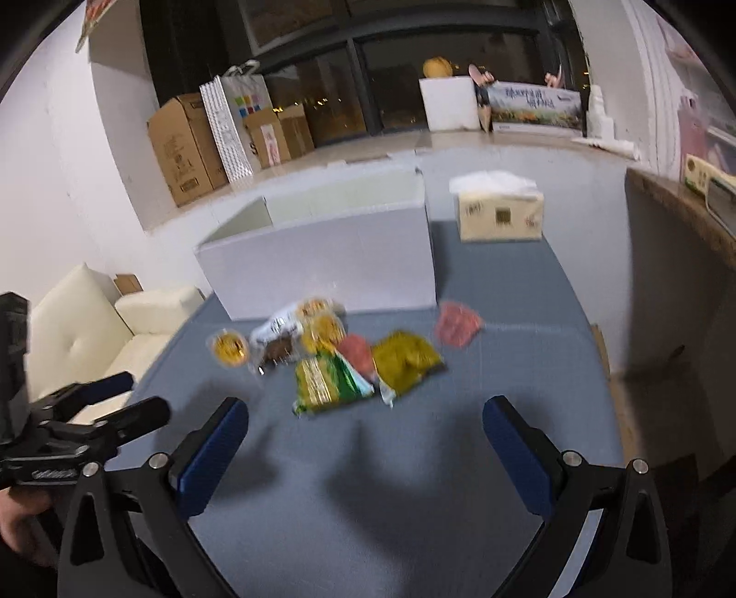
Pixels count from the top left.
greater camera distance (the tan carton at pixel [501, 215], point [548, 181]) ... point [548, 181]
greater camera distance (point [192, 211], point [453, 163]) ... point [192, 211]
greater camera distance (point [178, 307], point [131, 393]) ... point [178, 307]
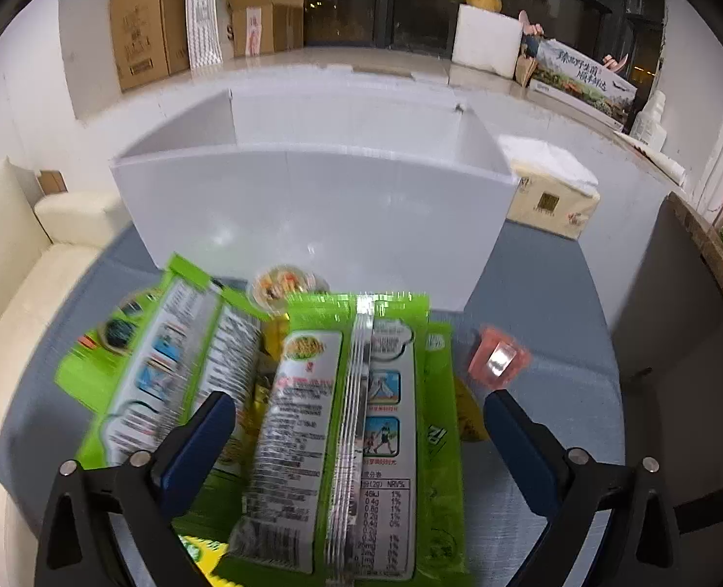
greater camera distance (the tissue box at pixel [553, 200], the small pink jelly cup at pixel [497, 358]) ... the tissue box
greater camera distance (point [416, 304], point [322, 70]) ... point [322, 70]
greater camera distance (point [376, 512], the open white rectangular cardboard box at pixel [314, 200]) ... the open white rectangular cardboard box at pixel [314, 200]
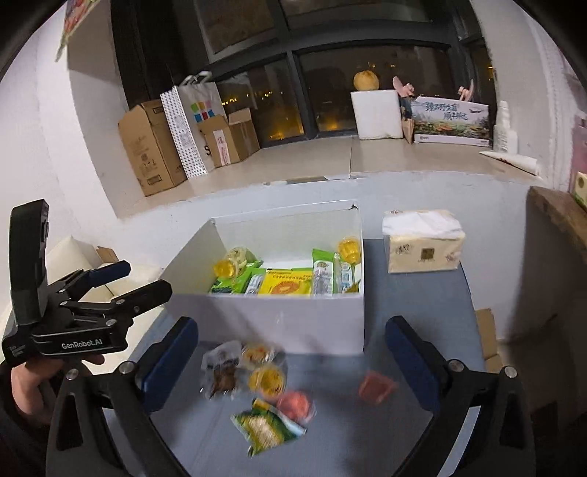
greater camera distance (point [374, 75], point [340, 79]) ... point [340, 79]
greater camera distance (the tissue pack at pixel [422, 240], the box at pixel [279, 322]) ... the tissue pack
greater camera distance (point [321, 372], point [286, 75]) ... point [286, 75]
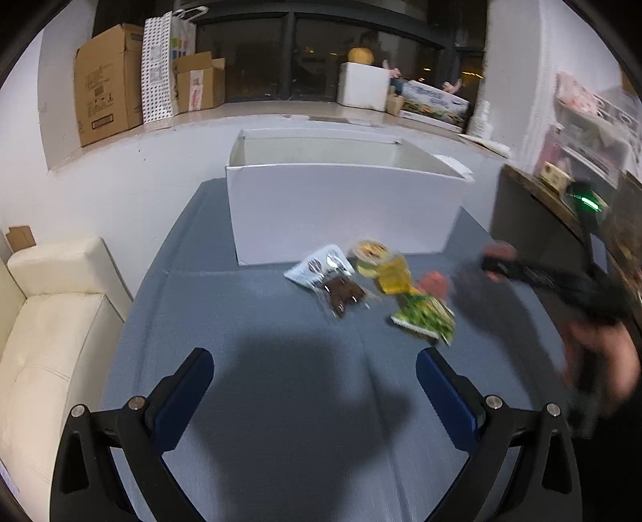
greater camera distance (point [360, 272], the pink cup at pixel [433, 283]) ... point [360, 272]
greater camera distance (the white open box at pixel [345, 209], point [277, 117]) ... point [277, 117]
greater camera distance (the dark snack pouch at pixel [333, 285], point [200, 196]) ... point [200, 196]
